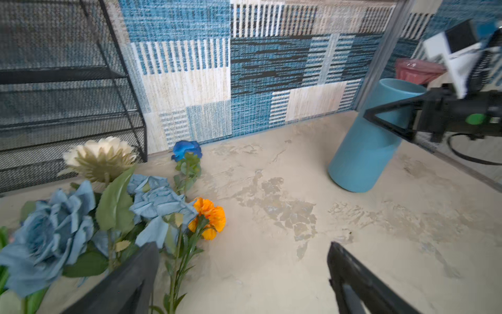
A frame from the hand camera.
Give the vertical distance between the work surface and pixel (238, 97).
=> About 10.5 cm.
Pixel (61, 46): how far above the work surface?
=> About 24.6 cm.
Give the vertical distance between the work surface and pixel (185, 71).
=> About 18.4 cm.
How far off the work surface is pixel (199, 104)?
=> About 10.1 cm.
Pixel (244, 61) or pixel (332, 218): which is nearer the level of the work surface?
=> Pixel (332, 218).
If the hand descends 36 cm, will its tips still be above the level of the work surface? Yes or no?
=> No.
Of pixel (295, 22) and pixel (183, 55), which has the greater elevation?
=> Pixel (295, 22).
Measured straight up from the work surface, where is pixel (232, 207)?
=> About 0.0 cm.
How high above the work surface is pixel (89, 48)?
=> About 24.1 cm.
